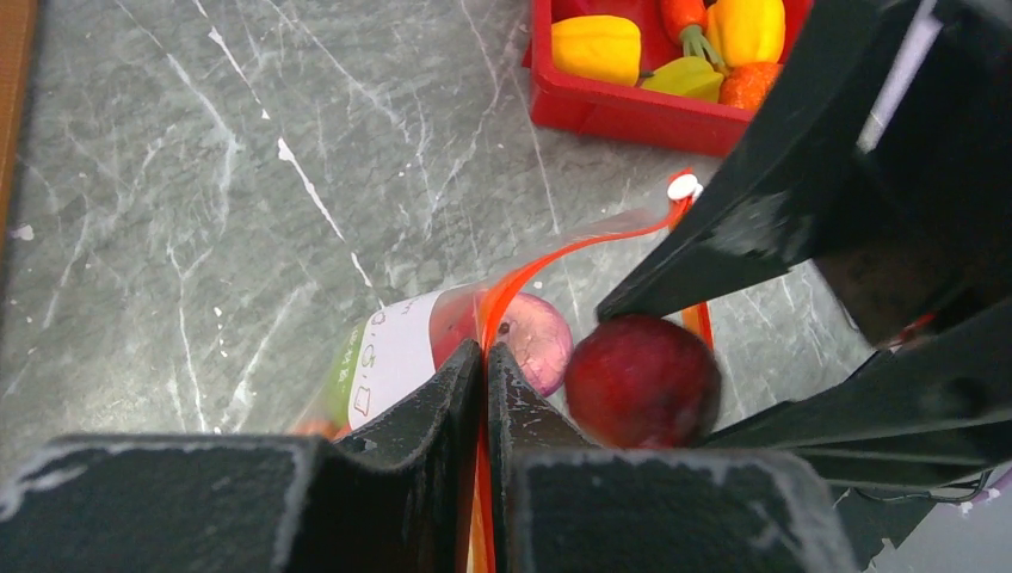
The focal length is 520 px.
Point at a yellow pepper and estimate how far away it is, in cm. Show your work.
Position in the image: (753, 23)
Opposite edges: (705, 34), (784, 34)
Apparent size = 784 - 705 = 79 px
Actual size: about 7.4 cm
Distance from the camera = focal length * actual size / apparent size = 520 * 7.4 / 79 = 48.7 cm
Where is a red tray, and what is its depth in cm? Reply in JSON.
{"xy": [585, 106], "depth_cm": 43.4}
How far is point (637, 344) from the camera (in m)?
0.158
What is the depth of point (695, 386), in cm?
15.3
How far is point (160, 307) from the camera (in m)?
0.351
